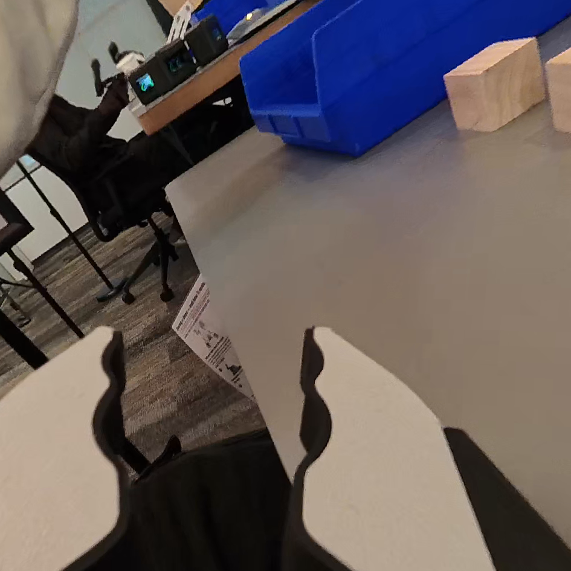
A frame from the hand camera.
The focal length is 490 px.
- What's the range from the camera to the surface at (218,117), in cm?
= 99.1
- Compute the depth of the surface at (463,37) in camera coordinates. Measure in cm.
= 45.2
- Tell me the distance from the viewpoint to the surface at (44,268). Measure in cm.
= 462.8
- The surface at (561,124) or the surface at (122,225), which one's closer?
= surface at (561,124)
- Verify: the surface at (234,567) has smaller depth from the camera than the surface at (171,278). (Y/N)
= Y
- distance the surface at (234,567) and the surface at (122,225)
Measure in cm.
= 229.0
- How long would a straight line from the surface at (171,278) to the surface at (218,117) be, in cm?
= 176.5
